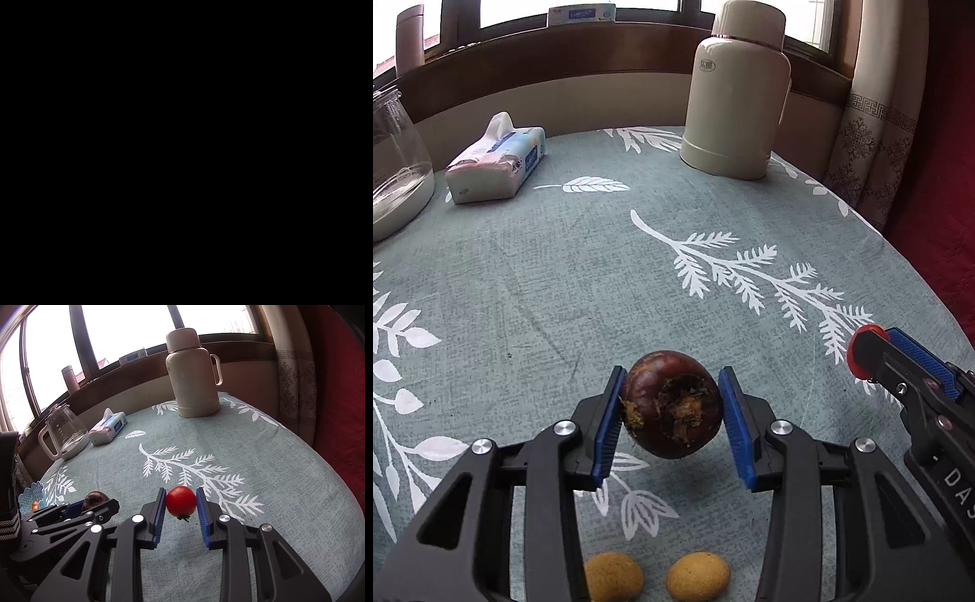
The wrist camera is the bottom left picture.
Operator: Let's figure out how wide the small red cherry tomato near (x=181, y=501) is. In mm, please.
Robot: The real-world width of the small red cherry tomato near (x=181, y=501) is close to 27 mm.
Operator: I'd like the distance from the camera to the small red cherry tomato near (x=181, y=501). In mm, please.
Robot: The camera is separated from the small red cherry tomato near (x=181, y=501) by 109 mm.
